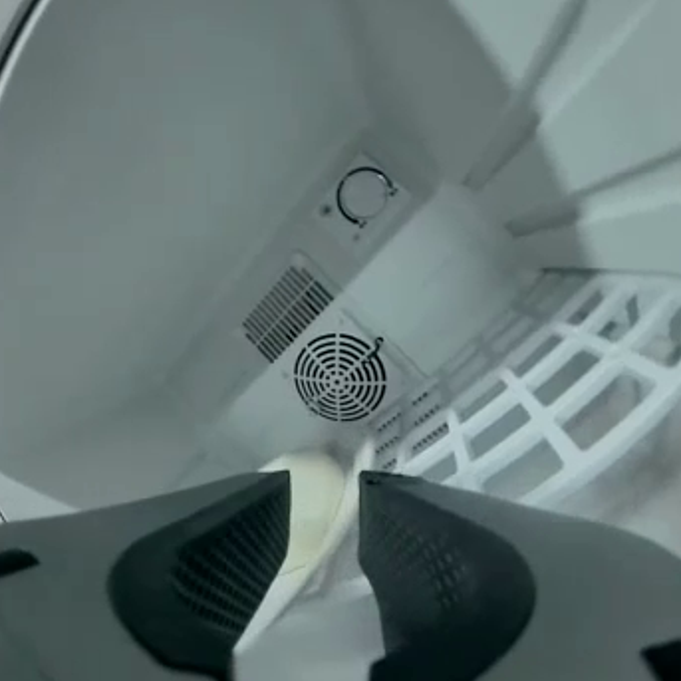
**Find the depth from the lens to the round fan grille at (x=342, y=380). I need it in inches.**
Close to 9.6 inches.

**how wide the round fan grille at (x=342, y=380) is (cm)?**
I'd say 7.8 centimeters.

